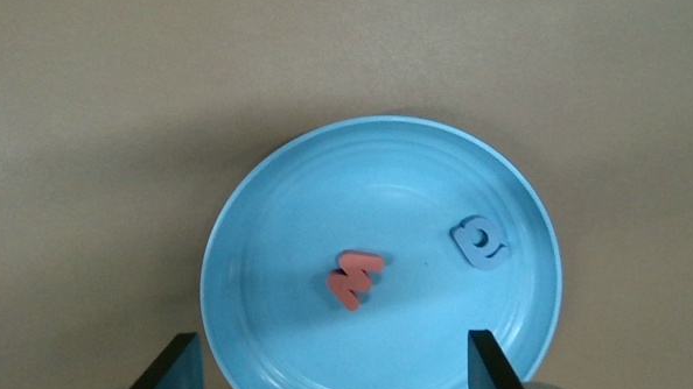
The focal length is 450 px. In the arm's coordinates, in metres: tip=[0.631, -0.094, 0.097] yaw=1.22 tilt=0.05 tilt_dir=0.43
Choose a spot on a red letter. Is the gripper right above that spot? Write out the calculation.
Red letter: at (357, 280)
Spot straight below the gripper: (338, 251)
Gap right in the picture: about 0.011 m
Gap up in the picture: about -0.014 m
Picture right, in the arm's axes = (cos(yaw), sin(yaw)) = (cos(1.22), sin(1.22)) = (0.344, 0.939)
Picture up, in the arm's axes = (-sin(yaw), cos(yaw)) = (-0.939, 0.344)
Move = gap right * picture right + gap up * picture up = 0.011 * (0.344, 0.939) + (-0.014) * (-0.939, 0.344) = (0.017, 0.006) m
Target = tip + move = (0.631, -0.094) + (0.017, 0.006) = (0.648, -0.088) m
Length of the move = sqrt(0.017^2 + 0.006^2) = 0.018 m
Lined up (within 0.02 m)? 0.018 < 0.02, so yes
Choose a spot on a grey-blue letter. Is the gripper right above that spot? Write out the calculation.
Grey-blue letter: at (480, 245)
Spot straight below the gripper: (338, 251)
Gap right in the picture: about 0.081 m
Gap up in the picture: about 0.003 m
Picture right, in the arm's axes = (cos(yaw), sin(yaw)) = (cos(1.22), sin(1.22)) = (0.344, 0.939)
Picture up, in the arm's axes = (-sin(yaw), cos(yaw)) = (-0.939, 0.344)
Move = gap right * picture right + gap up * picture up = 0.081 * (0.344, 0.939) + 0.003 * (-0.939, 0.344) = (0.025, 0.077) m
Target = tip + move = (0.631, -0.094) + (0.025, 0.077) = (0.656, -0.017) m
Length of the move = sqrt(0.025^2 + 0.077^2) = 0.081 m
Lined up (within 0.02 m)? 0.081 >= 0.02, so no
